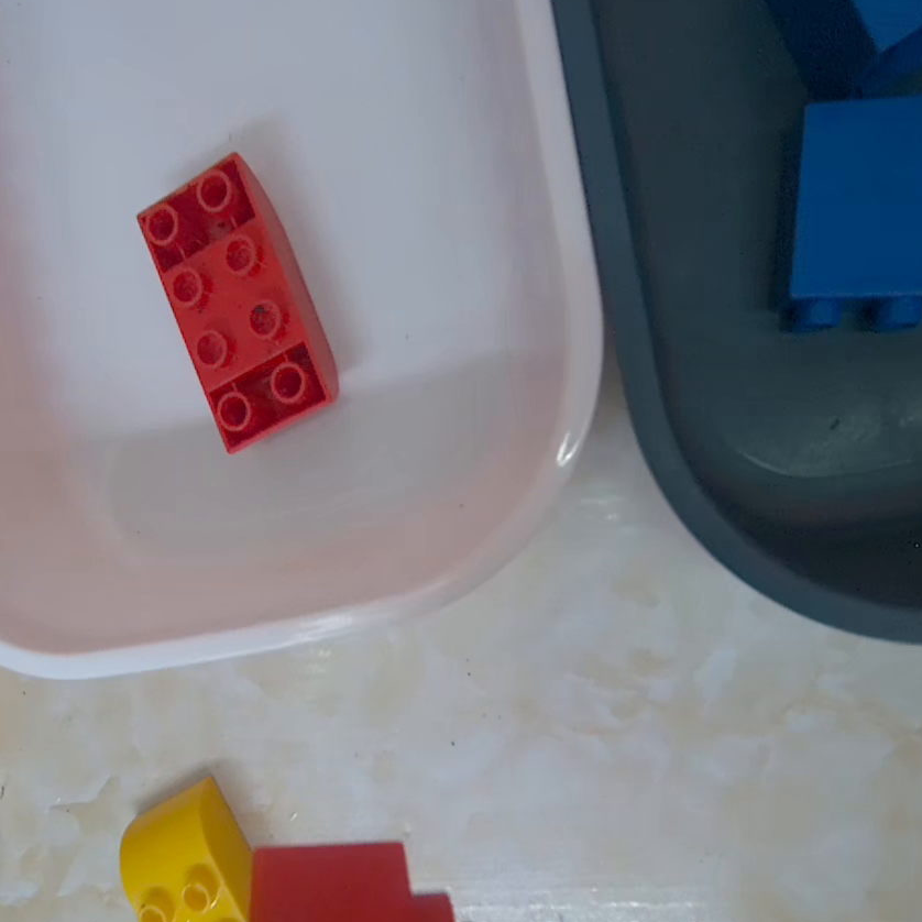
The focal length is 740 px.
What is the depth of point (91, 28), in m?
0.210
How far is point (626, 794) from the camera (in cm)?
19.9
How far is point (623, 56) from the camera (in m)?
0.178
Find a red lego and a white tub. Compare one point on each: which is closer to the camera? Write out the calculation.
Red lego: pixel (216, 237), depth ~ 19.4 cm
White tub: pixel (11, 72), depth ~ 21.7 cm
Depths: 19.4 < 21.7
Answer: red lego
